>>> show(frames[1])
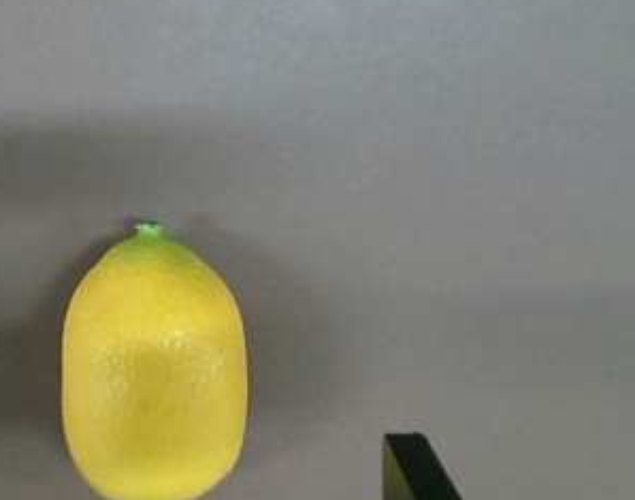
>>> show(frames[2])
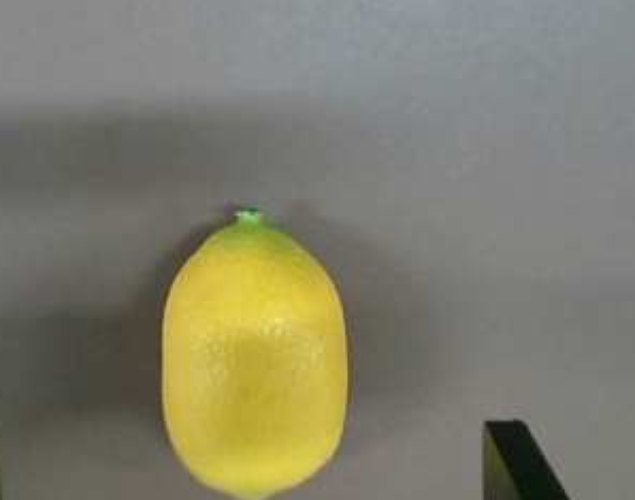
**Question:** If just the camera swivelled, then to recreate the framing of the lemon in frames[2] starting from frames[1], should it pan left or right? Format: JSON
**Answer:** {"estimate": "left"}

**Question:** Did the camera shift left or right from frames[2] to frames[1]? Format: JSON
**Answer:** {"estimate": "right"}

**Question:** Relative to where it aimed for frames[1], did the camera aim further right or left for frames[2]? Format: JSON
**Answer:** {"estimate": "left"}

